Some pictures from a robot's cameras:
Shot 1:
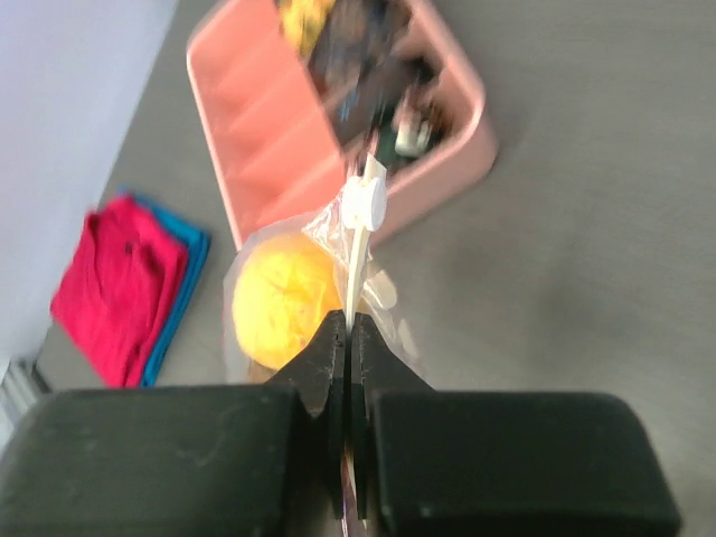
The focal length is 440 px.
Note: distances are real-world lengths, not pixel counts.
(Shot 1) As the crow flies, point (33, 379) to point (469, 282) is 30.1 inches.
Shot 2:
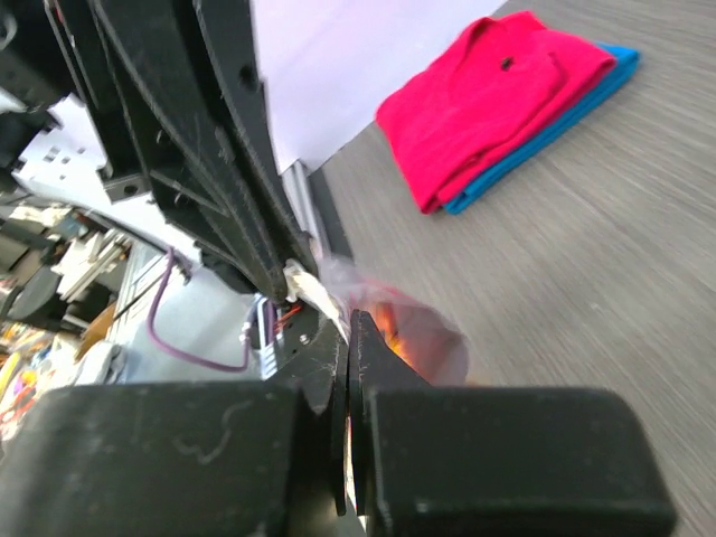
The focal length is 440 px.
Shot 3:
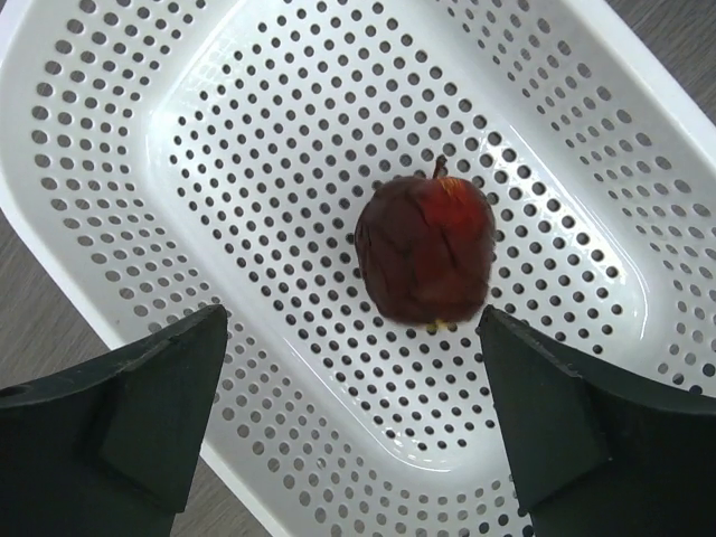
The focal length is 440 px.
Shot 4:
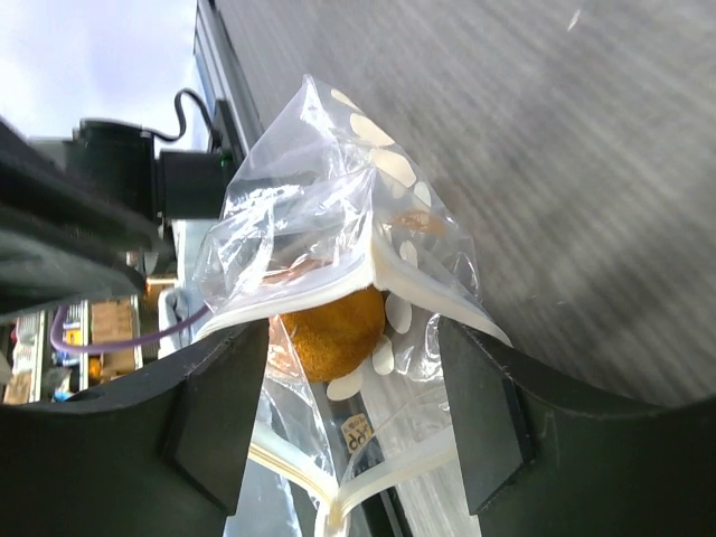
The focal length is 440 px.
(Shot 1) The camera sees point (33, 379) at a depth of 28.9 inches.
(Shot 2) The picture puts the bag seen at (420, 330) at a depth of 7.4 inches.
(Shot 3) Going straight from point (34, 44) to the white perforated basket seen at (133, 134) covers 2.7 inches.
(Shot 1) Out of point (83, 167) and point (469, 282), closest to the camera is point (469, 282).
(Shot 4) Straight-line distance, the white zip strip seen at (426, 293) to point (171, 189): 12.2 inches.
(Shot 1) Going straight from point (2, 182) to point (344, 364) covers 30.8 inches.
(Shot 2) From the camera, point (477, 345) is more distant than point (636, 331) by 2.9 inches.
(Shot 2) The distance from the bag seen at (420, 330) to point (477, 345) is 7.9 inches.
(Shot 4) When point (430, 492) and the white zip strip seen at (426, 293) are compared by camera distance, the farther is point (430, 492).
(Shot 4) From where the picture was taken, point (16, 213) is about 5.7 inches away.
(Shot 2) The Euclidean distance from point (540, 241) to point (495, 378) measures 5.0 inches.
